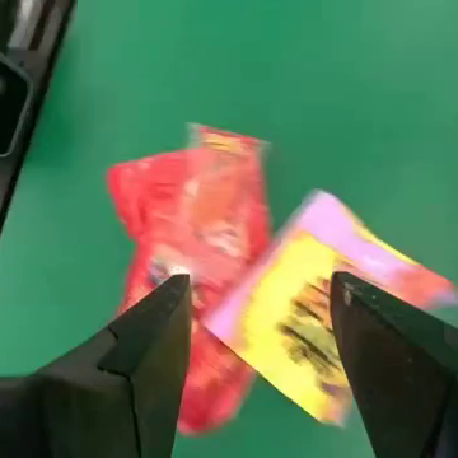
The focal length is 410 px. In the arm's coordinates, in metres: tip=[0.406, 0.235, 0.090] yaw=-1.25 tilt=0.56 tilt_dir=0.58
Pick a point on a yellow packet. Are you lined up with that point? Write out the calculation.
Yellow packet: pixel (286, 312)
Where the gripper would land: (270, 300)
Offset right in the picture ≈ 0.008 m
Offset up in the picture ≈ -0.006 m
Picture right, in the arm's axes = (cos(yaw), sin(yaw)) = (cos(-1.25), sin(-1.25)) = (0.315, -0.949)
Picture up, in the arm's axes = (-sin(yaw), cos(yaw)) = (0.949, 0.315)
Move = offset right × picture right + offset up × picture up = 0.008 × (0.315, -0.949) + (-0.006) × (0.949, 0.315) = (-0.003, -0.009) m
Goal = tip + move = (0.406, 0.235) + (-0.003, -0.009) = (0.403, 0.226) m
Distance to move = √((-0.003)² + (-0.009)²) = 0.009 m
Lined up (within 0.02 m)? 0.009 < 0.02, so yes
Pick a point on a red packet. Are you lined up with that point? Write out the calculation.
Red packet: pixel (194, 242)
Where the gripper would land: (270, 300)
Offset right in the picture ≈ -0.033 m
Offset up in the picture ≈ 0.025 m
Picture right, in the arm's axes = (cos(yaw), sin(yaw)) = (cos(-1.25), sin(-1.25)) = (0.315, -0.949)
Picture up, in the arm's axes = (-sin(yaw), cos(yaw)) = (0.949, 0.315)
Move = offset right × picture right + offset up × picture up = -0.033 × (0.315, -0.949) + 0.025 × (0.949, 0.315) = (0.013, 0.039) m
Goal = tip + move = (0.406, 0.235) + (0.013, 0.039) = (0.419, 0.274) m
Distance to move = √(0.013² + 0.039²) = 0.041 m
Lined up (within 0.02 m)? 0.041 ≥ 0.02, so no
